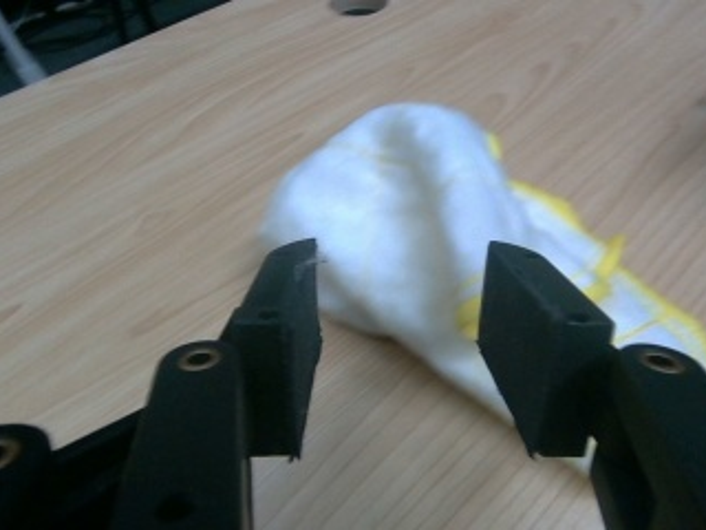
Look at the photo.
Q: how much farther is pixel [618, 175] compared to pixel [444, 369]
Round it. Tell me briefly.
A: By about 8 centimetres.
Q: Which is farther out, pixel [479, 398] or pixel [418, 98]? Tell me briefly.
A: Probably pixel [418, 98].
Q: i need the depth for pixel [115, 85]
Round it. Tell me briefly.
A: I'd estimate 35 centimetres.
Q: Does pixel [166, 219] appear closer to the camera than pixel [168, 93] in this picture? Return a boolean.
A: true
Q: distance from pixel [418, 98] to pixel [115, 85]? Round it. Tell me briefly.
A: I'd say 22 centimetres.
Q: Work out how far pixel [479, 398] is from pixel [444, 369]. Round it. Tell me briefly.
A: About 2 centimetres, straight-line.
